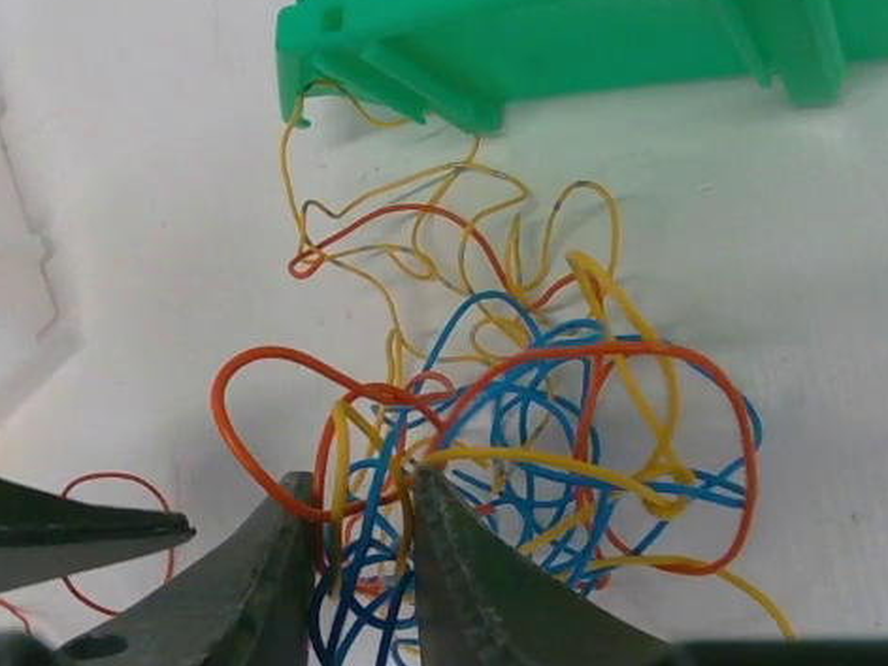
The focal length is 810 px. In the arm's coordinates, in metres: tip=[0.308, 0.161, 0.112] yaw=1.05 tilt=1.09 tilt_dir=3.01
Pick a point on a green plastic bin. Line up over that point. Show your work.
Green plastic bin: pixel (794, 10)
Spot straight below the gripper: (533, 473)
Offset right in the image ~ 0.072 m
Offset up in the image ~ 0.085 m
Image right, in the arm's axes = (cos(yaw), sin(yaw)) = (cos(1.05), sin(1.05)) = (0.498, 0.867)
Image up, in the arm's axes = (-sin(yaw), cos(yaw)) = (-0.867, 0.498)
Move = offset right * image right + offset up * image up = 0.072 * (0.498, 0.867) + 0.085 * (-0.867, 0.498) = (-0.038, 0.105) m
New position = tip + move = (0.308, 0.161) + (-0.038, 0.105) = (0.270, 0.266) m
Distance to move = sqrt((-0.038)**2 + 0.105**2) = 0.112 m
Lined up before the move (within 0.02 m)? 0.112 >= 0.02, so no
